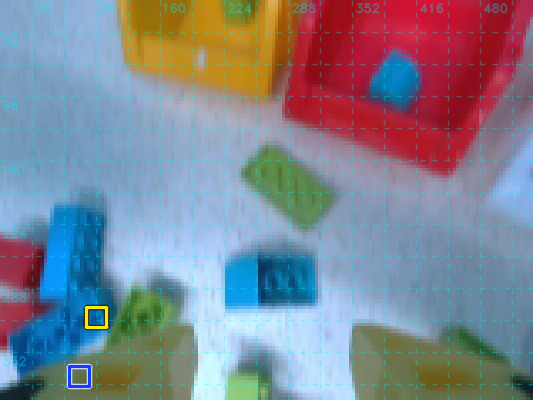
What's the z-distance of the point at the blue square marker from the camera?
~6.5 cm
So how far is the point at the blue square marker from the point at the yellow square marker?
~19.4 cm
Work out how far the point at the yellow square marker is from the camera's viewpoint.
~23.6 cm
